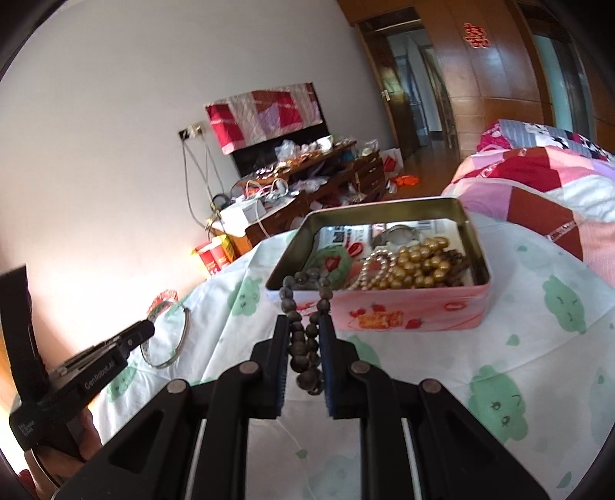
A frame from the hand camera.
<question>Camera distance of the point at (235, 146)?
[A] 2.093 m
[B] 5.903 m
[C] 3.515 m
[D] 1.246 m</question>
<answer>D</answer>
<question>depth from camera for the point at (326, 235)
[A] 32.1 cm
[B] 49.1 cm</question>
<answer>A</answer>
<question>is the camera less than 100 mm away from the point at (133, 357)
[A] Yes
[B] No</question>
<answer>B</answer>
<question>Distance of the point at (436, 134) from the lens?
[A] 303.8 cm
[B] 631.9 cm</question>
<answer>A</answer>
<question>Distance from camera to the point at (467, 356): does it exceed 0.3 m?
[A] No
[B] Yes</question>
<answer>A</answer>
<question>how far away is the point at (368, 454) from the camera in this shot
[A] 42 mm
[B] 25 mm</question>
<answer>A</answer>
